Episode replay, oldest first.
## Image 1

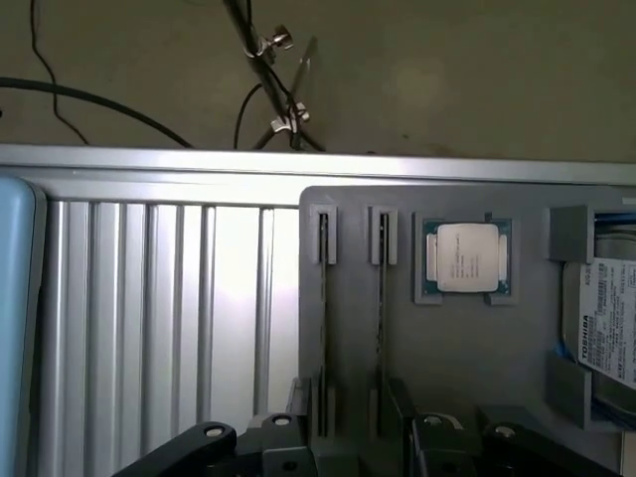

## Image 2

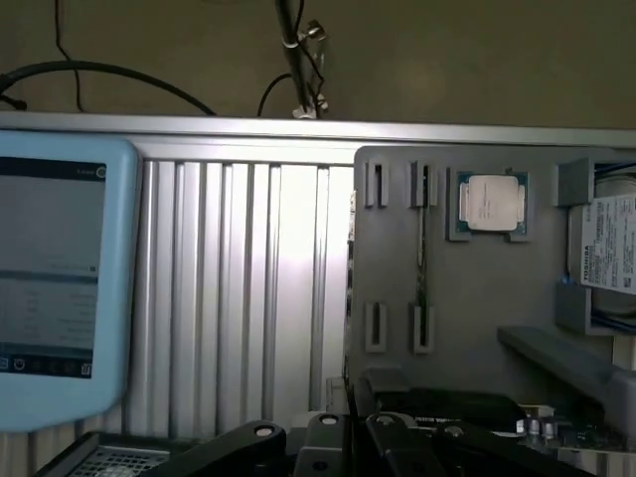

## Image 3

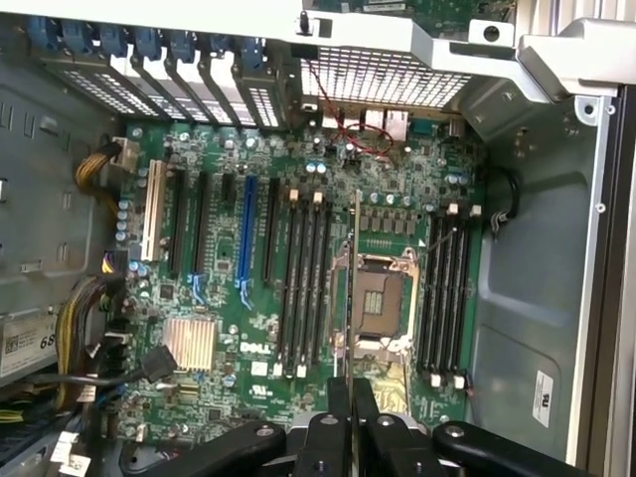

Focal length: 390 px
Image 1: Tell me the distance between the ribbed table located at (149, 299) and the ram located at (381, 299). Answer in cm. 15.9
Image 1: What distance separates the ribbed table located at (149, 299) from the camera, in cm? 27.1
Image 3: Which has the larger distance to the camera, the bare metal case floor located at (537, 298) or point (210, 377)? point (210, 377)
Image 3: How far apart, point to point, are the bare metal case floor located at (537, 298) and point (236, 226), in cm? 24.1
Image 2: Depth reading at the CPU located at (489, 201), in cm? 29.5
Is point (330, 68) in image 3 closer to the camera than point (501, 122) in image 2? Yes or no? yes
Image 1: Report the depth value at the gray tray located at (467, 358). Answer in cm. 25.3
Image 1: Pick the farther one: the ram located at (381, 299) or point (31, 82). point (31, 82)
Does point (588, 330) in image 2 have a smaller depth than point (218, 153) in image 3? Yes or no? yes
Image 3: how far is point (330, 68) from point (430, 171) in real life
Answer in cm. 13.8
